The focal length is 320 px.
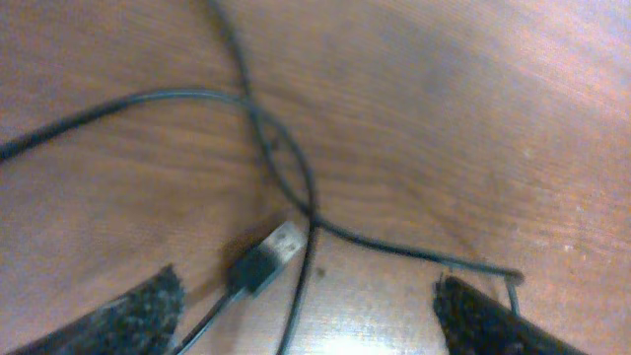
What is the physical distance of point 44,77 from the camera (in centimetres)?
10.6

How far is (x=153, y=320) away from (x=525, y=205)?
0.205 meters

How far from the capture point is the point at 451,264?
167mm

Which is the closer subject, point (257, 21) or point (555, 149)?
point (257, 21)

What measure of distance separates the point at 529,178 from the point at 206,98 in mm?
194

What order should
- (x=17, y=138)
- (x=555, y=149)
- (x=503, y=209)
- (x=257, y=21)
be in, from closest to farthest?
(x=17, y=138) < (x=257, y=21) < (x=503, y=209) < (x=555, y=149)

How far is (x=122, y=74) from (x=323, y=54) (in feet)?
0.274

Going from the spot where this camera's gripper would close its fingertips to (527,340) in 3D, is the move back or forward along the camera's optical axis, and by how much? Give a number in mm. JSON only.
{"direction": "back", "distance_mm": 33}

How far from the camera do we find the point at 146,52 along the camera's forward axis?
0.119 meters

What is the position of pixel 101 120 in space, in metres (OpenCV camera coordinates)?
(-0.075, -0.020, 0.111)

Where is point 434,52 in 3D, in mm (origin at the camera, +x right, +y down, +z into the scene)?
(66, -70, 177)

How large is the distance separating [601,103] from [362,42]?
21.0 cm

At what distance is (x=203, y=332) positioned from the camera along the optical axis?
0.116 meters

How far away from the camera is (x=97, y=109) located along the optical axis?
4.36 inches

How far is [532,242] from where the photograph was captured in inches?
7.63

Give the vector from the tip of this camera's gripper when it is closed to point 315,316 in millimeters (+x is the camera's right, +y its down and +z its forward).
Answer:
(0, 25, 40)

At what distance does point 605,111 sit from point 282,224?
0.876 feet

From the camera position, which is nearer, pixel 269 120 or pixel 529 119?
pixel 269 120

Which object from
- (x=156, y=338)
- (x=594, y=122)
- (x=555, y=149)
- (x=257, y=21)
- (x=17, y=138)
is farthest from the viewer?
(x=594, y=122)

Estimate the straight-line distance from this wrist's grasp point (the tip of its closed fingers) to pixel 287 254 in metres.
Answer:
0.037

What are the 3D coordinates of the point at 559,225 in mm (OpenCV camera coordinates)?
(158, 31, 206)

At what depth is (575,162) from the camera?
0.219 metres

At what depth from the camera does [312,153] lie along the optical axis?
14.2 cm

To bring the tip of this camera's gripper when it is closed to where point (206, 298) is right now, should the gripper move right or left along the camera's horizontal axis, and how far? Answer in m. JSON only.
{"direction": "left", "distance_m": 0.040}

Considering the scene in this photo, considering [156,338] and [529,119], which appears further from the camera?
[529,119]

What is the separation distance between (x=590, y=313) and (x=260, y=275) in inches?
8.90

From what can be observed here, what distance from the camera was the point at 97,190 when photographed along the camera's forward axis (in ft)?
0.357
